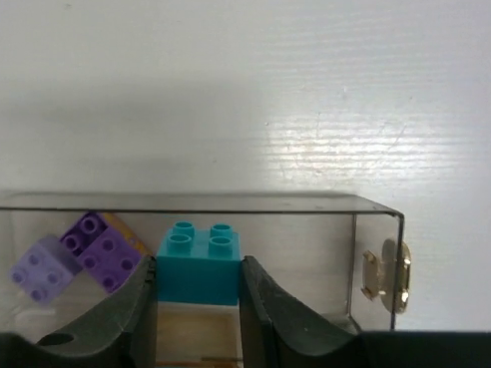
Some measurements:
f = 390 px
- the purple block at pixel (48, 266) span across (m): 0.03
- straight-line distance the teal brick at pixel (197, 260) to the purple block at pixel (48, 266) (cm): 13
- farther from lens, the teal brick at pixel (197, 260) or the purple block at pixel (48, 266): purple block
